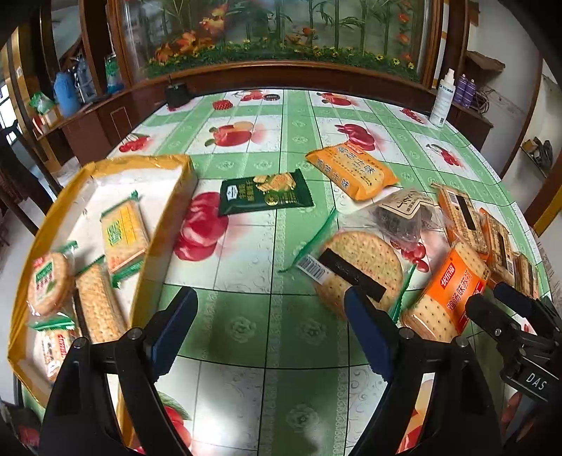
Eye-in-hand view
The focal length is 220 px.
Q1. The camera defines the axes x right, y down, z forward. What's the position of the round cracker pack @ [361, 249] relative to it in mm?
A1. (73, 15, 162)

